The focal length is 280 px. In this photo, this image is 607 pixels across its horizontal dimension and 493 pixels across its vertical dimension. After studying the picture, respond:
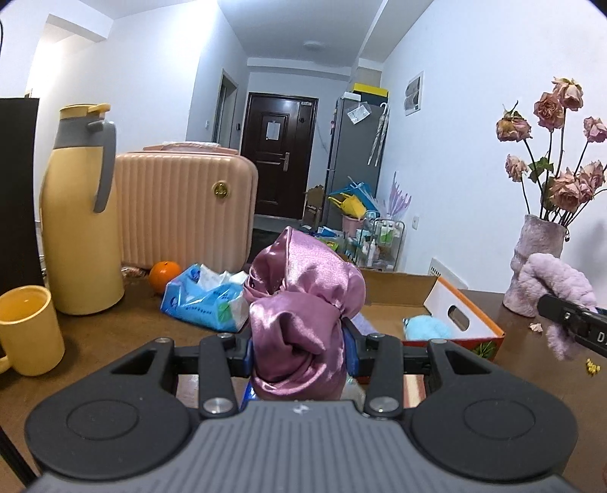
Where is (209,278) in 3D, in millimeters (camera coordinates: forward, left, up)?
(408, 138, -37)

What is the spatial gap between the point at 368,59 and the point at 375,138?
4.411ft

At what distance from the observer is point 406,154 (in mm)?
2159

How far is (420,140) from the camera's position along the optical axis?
1870 millimetres

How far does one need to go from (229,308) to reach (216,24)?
3.33 metres

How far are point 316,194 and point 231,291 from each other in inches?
161.01

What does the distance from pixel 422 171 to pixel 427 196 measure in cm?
24.0

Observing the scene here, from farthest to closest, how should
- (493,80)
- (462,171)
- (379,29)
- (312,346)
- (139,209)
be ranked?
(379,29), (462,171), (493,80), (139,209), (312,346)

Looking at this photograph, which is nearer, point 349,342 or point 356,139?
point 349,342

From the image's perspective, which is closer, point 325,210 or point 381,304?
point 381,304

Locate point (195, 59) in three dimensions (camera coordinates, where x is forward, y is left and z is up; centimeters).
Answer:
(215.8, 104.8, 190.3)

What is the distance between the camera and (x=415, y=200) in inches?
76.01

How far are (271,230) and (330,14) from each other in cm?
315.5

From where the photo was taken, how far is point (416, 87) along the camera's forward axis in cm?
188.8

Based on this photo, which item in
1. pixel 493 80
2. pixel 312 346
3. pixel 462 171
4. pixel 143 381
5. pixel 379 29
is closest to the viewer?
pixel 143 381

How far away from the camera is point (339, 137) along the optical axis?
2.87 m

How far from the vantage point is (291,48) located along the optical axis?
11.034 feet

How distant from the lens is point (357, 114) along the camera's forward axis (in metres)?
2.78

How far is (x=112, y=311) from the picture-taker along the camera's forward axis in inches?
14.54

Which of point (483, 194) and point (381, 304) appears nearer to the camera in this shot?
point (381, 304)

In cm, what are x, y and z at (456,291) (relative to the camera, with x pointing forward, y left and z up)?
(46.0, -28.0, -6.9)

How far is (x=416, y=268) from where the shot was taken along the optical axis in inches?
70.26

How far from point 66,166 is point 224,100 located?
12.993 feet
